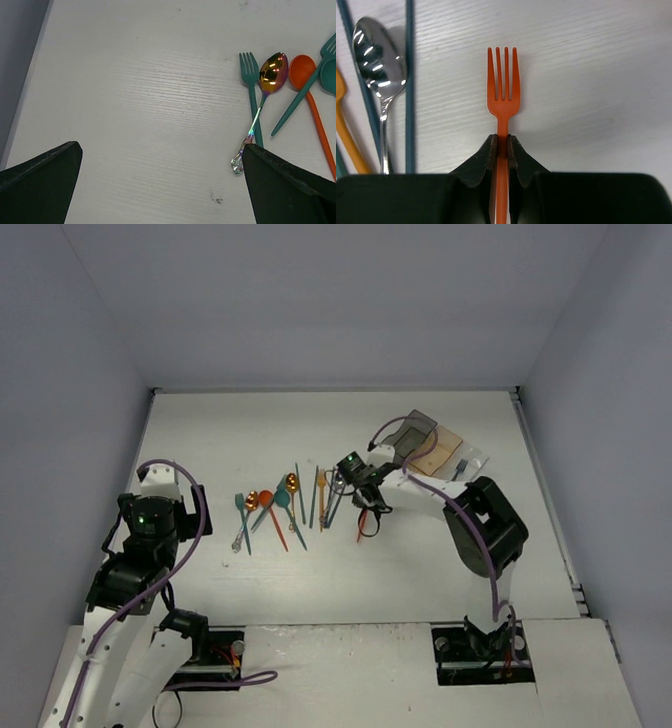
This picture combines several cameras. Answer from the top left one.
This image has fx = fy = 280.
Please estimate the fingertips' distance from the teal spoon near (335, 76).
300 mm
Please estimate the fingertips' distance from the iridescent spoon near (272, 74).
244 mm
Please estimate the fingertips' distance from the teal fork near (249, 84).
241 mm
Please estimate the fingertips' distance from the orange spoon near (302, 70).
273 mm
